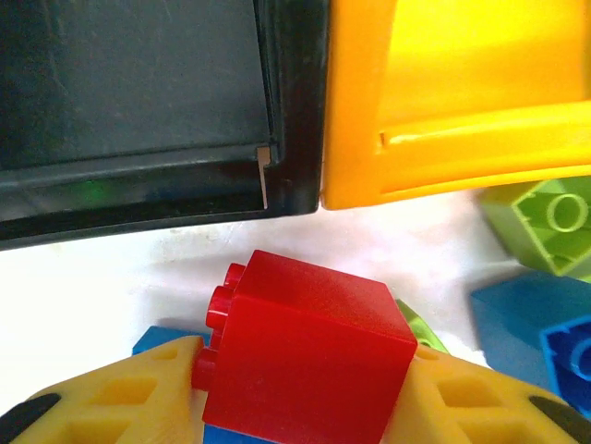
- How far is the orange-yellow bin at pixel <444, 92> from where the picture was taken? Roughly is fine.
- 13 cm
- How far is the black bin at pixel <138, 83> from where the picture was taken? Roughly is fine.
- 13 cm
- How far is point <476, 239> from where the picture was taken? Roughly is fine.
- 14 cm
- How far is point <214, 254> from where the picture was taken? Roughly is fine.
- 14 cm
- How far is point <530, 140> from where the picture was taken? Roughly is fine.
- 10 cm
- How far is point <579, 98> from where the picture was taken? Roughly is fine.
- 14 cm
